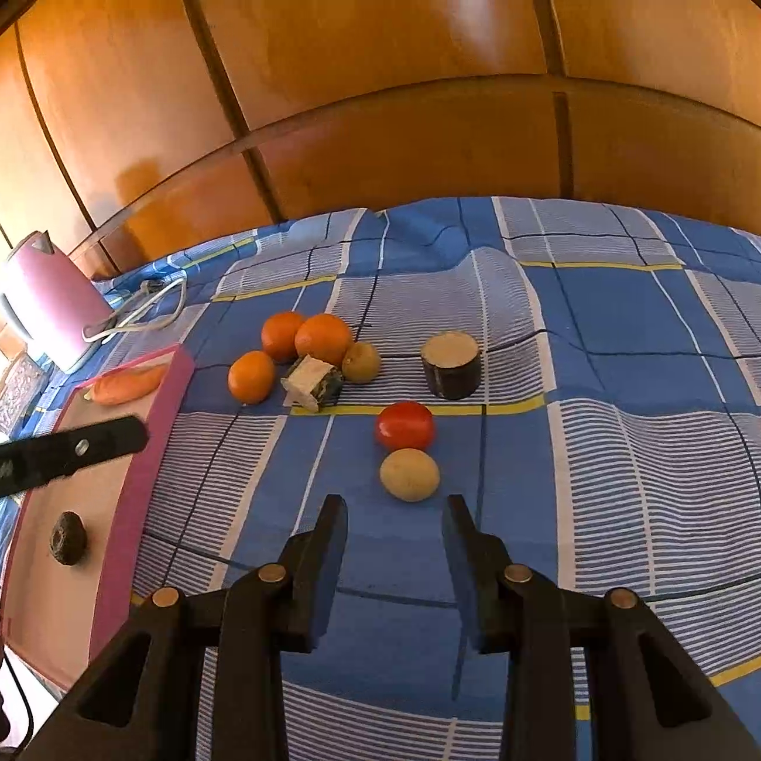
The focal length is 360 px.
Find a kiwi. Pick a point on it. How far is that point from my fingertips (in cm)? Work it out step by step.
Where the fingertips would meet: at (397, 508), depth ≈ 12.9 cm
Kiwi: at (362, 362), depth ≈ 22.6 cm
Forward = object depth - fingertip depth = 22.6 - 12.9 = 9.7 cm
Right of the fingertips ≈ -2.1 cm
Down from the fingertips ≈ -6.6 cm
Straight-line distance = √(forward² + right² + down²) = √(9.7² + (-2.1)² + (-6.6)²) = 11.9 cm
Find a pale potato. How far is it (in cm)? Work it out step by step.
Pixel: (409, 475)
Edge pixels: (379, 475), (439, 475)
Apparent span = 439 - 379 = 60 px
True span ≈ 3.0 cm
Depth = focal length · true span / apparent span = 360 · 3.0 / 60 = 18.0 cm
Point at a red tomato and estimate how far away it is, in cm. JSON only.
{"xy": [404, 425], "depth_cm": 18.3}
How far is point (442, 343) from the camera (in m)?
0.21
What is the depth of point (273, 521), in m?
0.18
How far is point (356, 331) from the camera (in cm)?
27.6
